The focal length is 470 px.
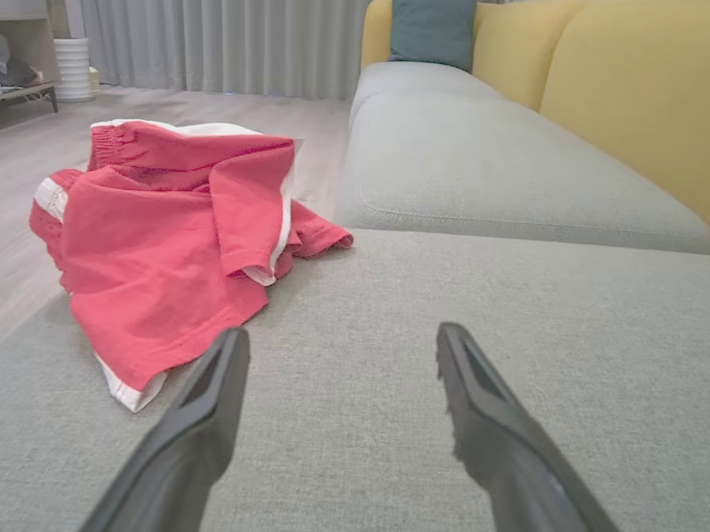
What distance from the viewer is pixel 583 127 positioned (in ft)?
4.157

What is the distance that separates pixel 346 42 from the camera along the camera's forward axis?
3552 millimetres

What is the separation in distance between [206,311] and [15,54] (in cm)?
308.4

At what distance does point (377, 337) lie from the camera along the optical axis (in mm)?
321

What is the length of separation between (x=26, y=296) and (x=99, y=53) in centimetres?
329.7

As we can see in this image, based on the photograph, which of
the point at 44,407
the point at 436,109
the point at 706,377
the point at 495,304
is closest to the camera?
the point at 44,407

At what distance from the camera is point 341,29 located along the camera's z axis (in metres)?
3.519

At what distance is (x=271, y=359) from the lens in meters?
0.297

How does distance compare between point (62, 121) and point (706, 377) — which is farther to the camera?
point (62, 121)

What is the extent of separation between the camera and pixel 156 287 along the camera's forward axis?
307mm

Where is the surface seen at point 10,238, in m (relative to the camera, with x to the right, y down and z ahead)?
(-0.975, -0.081, 1.294)

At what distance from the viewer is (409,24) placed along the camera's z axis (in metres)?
2.612

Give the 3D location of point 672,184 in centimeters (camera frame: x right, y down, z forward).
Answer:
(57.6, -14.7, 87.1)

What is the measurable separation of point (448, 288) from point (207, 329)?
190 mm

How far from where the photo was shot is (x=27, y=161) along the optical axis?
6.202 feet

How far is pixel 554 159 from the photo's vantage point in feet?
2.806

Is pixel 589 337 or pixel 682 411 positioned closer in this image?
pixel 682 411

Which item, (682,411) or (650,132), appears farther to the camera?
(650,132)

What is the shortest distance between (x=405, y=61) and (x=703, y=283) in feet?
8.102

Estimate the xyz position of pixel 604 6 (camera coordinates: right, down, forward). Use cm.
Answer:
(68.4, -71.4, 133.8)

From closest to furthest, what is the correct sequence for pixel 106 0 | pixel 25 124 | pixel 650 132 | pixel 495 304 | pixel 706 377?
pixel 706 377, pixel 495 304, pixel 650 132, pixel 25 124, pixel 106 0

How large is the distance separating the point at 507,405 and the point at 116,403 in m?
0.253

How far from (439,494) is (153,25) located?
410.2cm
